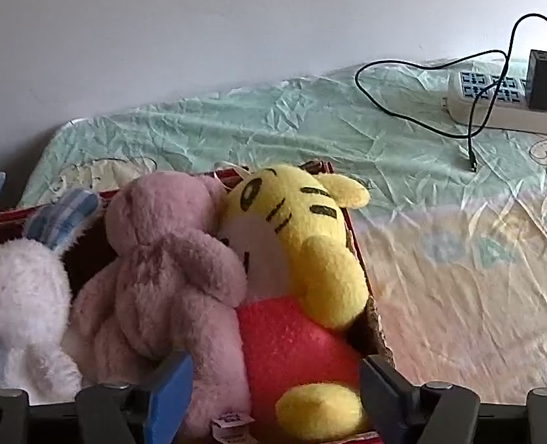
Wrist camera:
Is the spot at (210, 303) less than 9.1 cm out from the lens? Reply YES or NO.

NO

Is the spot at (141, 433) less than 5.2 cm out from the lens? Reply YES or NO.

NO

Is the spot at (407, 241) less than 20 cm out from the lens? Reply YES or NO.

NO

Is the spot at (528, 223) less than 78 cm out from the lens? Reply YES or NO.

YES

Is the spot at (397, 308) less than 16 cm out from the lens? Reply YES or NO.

NO

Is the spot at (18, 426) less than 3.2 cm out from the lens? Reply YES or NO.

NO

